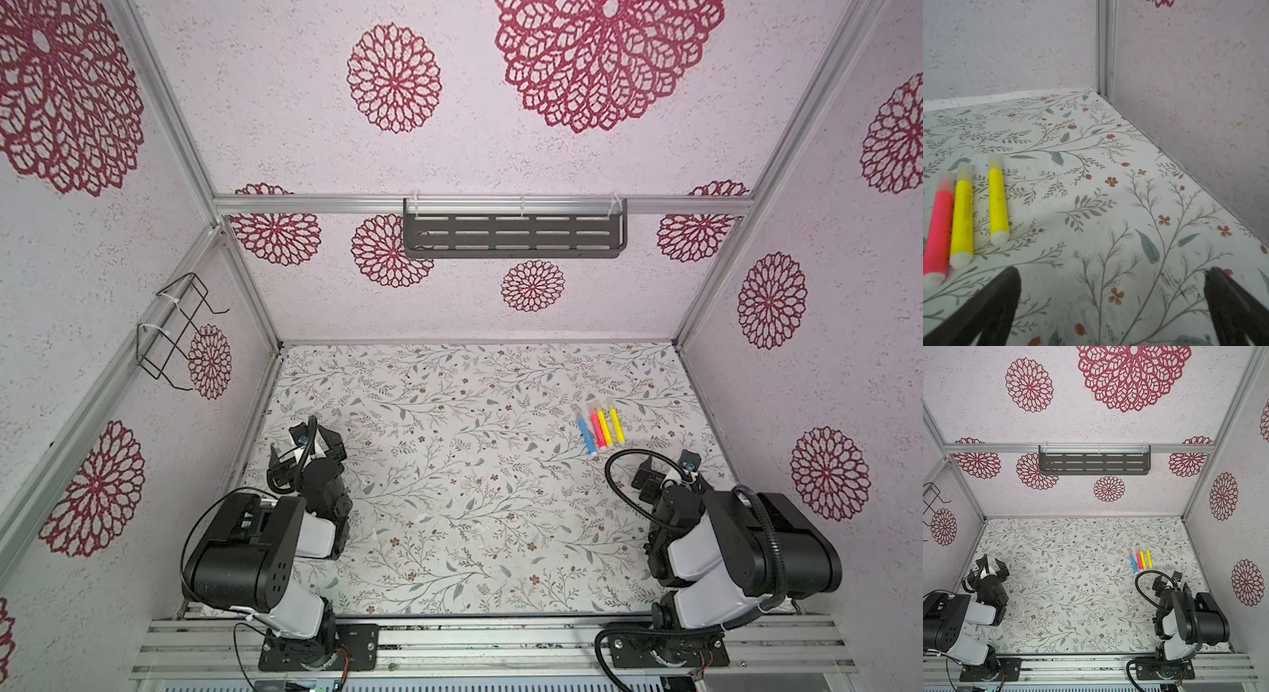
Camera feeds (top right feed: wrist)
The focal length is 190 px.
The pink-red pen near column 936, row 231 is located 17.9 centimeters from the end effector's fingertips.
